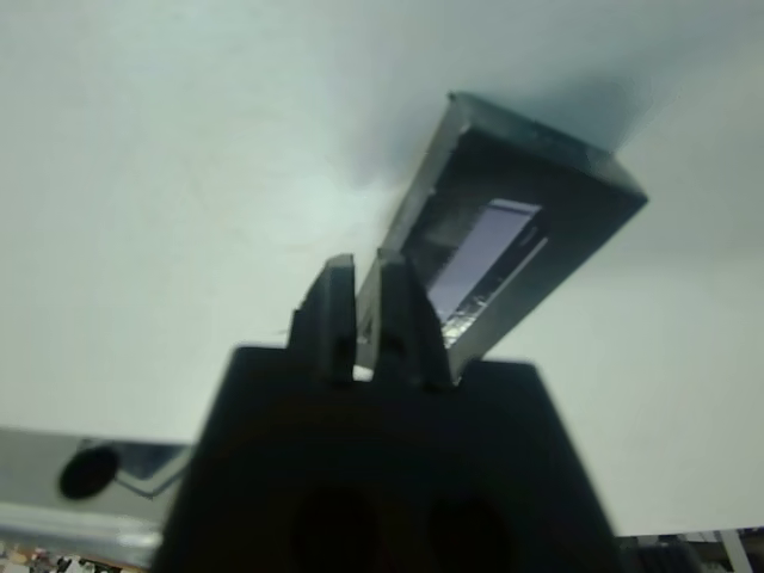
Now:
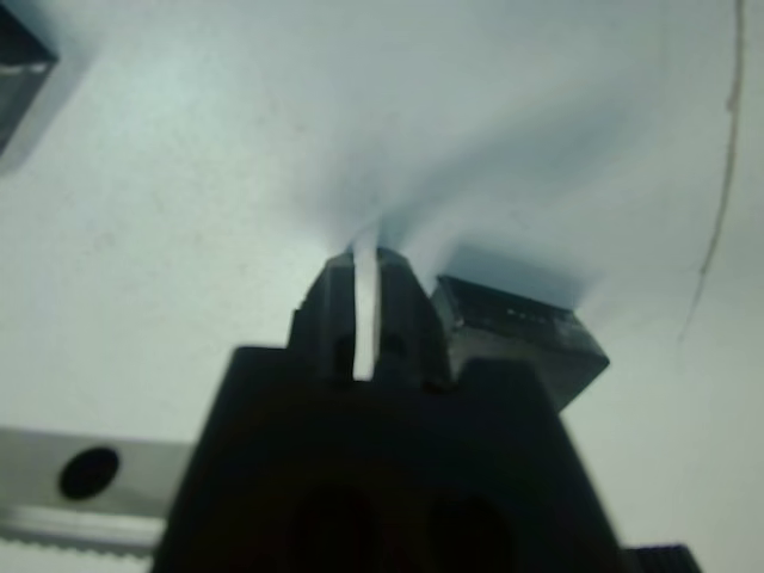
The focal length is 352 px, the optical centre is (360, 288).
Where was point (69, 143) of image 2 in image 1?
out of view
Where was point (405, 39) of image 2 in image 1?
out of view
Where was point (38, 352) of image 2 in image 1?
[97, 155]
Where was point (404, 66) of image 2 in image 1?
out of view
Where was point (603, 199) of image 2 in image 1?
out of view
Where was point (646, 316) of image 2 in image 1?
out of view
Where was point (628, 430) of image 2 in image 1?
[726, 339]
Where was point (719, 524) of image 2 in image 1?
[751, 462]
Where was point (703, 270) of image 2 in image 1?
out of view
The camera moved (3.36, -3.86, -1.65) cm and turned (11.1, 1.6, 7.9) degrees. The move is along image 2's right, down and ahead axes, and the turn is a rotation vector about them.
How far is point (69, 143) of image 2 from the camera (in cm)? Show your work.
Match in image 1: out of view, so can't triangulate
Depth ≈ 10.0 cm
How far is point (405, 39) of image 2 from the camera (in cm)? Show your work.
Match in image 1: out of view, so can't triangulate
Depth ≈ 8.3 cm
